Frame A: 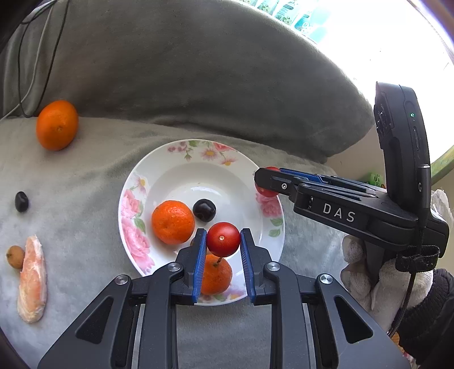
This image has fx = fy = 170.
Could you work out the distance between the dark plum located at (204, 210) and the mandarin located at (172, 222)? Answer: 4.3cm
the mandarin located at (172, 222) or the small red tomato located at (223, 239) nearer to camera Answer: the small red tomato
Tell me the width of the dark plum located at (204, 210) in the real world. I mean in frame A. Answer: 2.5cm
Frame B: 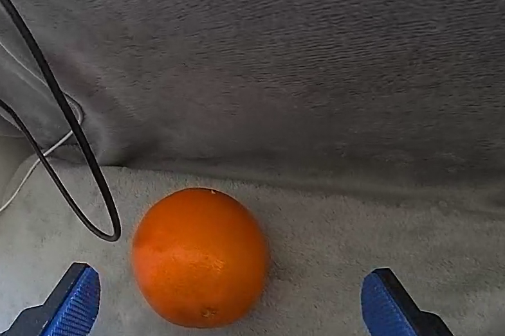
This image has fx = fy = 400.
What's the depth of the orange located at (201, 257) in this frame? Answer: 15.7cm
